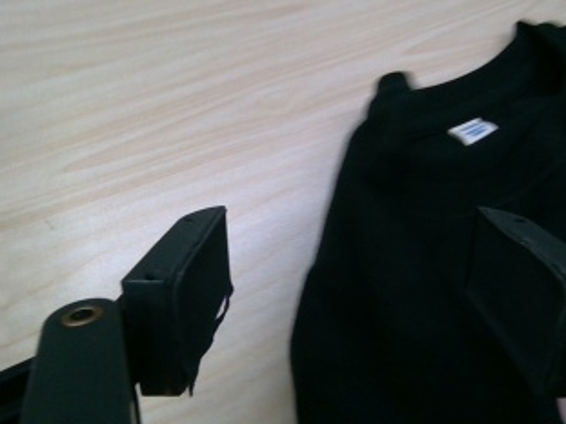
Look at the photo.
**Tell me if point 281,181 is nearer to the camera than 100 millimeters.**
no

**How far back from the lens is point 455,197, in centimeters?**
16.4 centimeters

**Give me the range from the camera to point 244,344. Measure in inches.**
5.8 inches

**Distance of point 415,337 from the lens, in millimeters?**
120 millimeters

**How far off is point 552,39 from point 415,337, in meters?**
0.177 meters

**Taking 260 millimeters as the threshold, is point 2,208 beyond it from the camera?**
no

